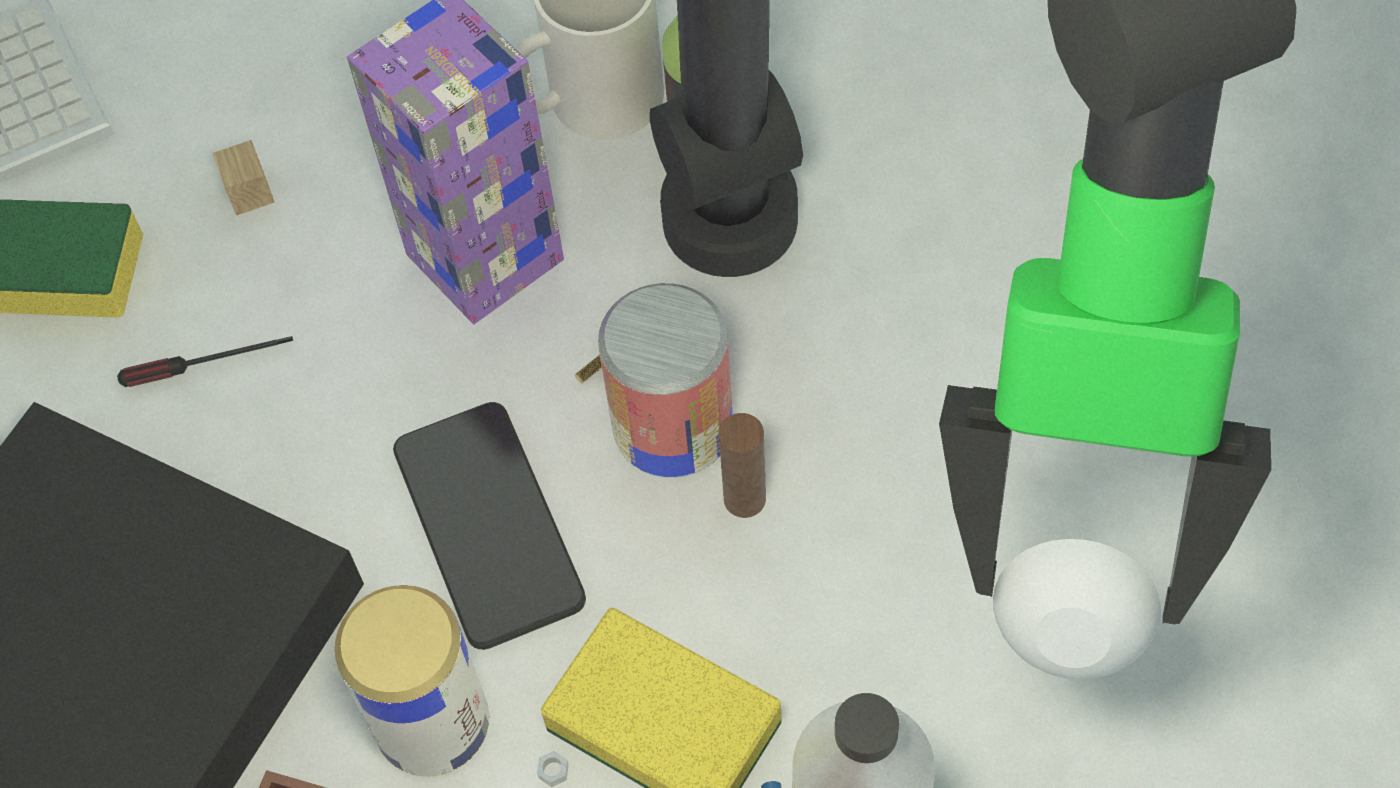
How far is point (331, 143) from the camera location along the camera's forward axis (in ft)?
4.532

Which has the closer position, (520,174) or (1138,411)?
(1138,411)

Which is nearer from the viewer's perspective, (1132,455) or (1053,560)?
(1053,560)

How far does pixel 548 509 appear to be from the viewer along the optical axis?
4.035 feet

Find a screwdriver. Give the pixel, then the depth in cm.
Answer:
(180, 364), 128.7 cm

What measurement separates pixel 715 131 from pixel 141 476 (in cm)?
39.3

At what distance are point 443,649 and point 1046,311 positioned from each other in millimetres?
379

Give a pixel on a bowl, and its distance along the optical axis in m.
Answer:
(1076,608), 0.959 m

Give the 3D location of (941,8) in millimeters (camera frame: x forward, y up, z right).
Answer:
(1416, 266, 167)

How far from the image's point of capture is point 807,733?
1.010 meters

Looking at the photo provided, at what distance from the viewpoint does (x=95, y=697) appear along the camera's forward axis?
1.138m

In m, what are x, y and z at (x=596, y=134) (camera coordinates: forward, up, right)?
(1.369, 0.173, -0.069)

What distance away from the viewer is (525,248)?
1.284m

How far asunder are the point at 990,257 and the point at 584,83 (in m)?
0.284

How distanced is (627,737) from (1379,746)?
0.418 m

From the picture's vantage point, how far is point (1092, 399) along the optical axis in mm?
882

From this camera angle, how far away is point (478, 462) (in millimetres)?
1246

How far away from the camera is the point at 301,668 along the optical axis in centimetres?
118.1

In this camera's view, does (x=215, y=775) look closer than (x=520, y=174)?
Yes
